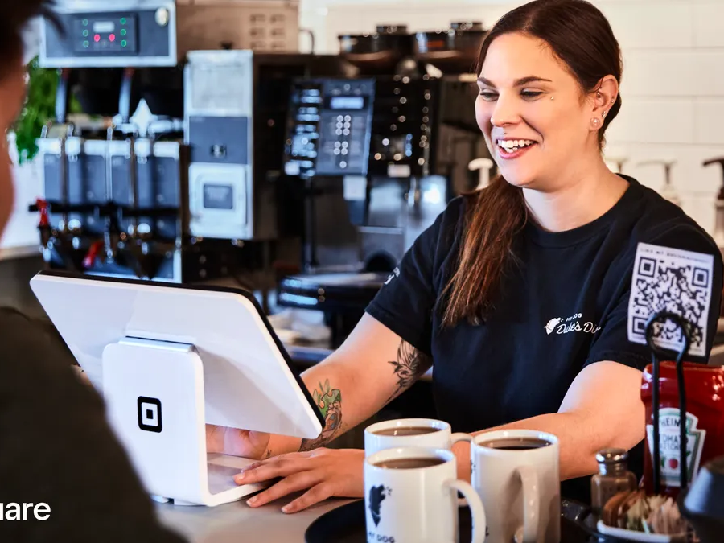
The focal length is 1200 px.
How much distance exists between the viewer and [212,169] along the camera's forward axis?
11.3 ft

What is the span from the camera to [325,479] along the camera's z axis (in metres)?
1.45

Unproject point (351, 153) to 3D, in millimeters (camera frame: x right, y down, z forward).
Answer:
(-27, -311, 3160)

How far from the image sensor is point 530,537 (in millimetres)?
1145

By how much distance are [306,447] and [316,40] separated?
2439mm

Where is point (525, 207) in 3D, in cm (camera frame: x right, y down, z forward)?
(26, -10, 191)

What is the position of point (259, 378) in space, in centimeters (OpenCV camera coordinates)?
(-12, 12, 136)

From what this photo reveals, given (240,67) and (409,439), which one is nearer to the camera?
(409,439)

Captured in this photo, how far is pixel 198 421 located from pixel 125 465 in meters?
0.73

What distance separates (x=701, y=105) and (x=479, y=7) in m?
0.75

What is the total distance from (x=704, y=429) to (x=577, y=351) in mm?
576

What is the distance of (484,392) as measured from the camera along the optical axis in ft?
6.04

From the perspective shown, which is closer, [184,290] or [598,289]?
[184,290]

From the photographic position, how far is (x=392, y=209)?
328cm

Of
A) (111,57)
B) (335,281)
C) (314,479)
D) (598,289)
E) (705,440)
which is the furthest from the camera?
(111,57)

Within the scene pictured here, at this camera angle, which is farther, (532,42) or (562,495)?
(532,42)

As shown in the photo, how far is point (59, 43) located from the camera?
3.74m

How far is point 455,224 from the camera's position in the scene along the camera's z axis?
196 cm

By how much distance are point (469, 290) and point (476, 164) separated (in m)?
1.25

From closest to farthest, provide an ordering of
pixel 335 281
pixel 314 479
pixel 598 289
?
1. pixel 314 479
2. pixel 598 289
3. pixel 335 281

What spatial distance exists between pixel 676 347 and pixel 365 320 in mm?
687

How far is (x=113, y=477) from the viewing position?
25.0 inches

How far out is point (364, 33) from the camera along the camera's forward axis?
3.77m
